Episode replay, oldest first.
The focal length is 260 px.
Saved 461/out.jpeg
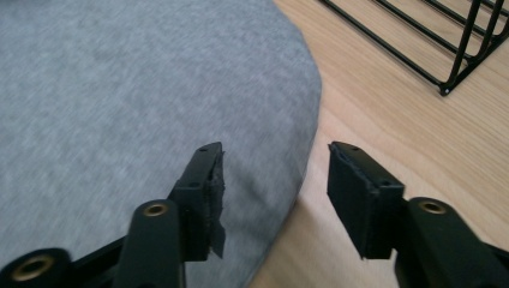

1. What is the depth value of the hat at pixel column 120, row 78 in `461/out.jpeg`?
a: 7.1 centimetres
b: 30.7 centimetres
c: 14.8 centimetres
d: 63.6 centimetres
c
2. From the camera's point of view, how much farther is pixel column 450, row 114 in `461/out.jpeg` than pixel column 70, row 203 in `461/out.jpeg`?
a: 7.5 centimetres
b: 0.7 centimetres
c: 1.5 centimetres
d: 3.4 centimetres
d
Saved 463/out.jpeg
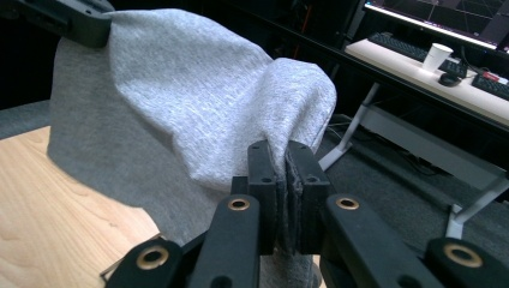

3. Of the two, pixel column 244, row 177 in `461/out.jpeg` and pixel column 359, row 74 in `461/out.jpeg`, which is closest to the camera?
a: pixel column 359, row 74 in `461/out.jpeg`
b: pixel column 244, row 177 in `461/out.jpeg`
b
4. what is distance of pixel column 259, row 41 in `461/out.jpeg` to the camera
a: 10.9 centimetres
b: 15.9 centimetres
b
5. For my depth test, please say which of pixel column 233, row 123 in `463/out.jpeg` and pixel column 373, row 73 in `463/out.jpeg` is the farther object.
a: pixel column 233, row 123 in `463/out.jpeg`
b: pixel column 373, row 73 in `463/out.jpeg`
b
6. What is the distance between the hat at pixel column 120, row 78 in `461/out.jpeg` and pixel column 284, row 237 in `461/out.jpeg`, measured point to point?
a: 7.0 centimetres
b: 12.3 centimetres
b
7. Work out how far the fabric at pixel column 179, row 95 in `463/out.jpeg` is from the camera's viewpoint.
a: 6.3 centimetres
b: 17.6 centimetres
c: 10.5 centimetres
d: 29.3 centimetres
b
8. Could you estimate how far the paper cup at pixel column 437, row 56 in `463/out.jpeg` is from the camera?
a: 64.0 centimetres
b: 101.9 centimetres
b
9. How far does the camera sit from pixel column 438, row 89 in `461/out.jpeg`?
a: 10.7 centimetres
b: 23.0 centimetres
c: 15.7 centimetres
c
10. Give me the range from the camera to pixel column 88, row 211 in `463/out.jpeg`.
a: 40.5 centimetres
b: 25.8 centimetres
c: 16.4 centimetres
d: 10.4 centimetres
a
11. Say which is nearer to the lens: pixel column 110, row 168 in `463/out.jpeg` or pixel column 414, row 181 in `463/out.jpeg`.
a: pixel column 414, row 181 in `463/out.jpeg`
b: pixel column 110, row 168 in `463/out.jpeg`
b
